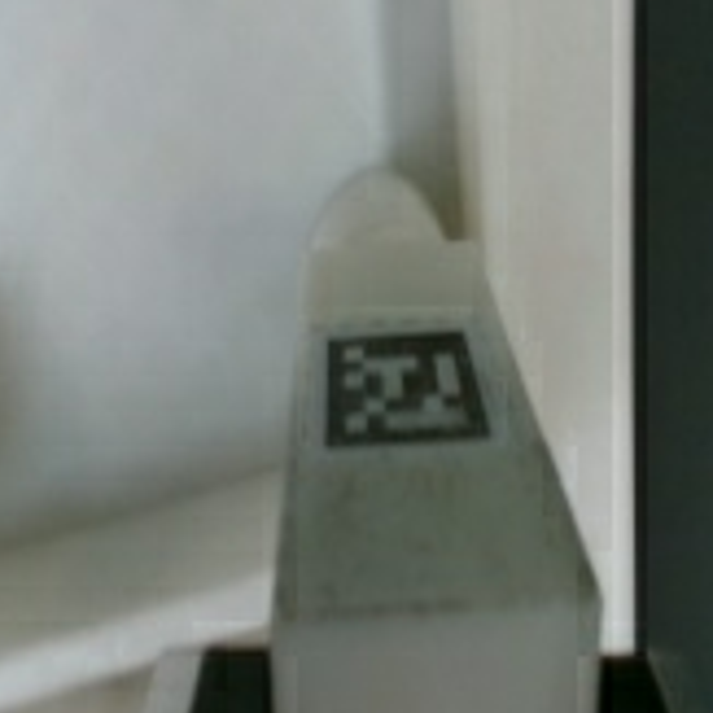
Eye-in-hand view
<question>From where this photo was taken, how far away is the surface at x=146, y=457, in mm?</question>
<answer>It's roughly 155 mm from the lens.</answer>
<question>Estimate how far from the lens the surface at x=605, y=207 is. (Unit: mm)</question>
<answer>That's 122 mm.</answer>
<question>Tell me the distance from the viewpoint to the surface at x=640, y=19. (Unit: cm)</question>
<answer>14 cm or so.</answer>
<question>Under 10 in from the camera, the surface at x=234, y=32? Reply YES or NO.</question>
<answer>YES</answer>
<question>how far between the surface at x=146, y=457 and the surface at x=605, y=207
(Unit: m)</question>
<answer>approx 0.10 m</answer>
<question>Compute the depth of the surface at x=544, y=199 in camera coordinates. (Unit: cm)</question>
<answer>12 cm, roughly.</answer>
